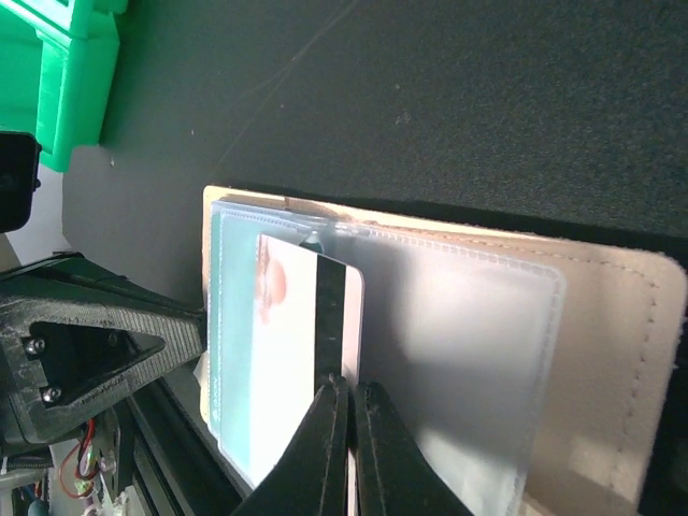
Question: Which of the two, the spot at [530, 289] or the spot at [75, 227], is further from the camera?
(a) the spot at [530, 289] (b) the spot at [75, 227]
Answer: b

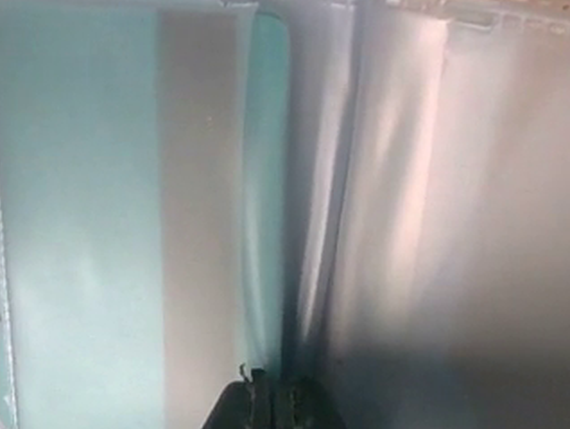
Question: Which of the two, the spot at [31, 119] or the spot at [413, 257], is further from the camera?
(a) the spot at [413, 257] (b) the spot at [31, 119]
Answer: b

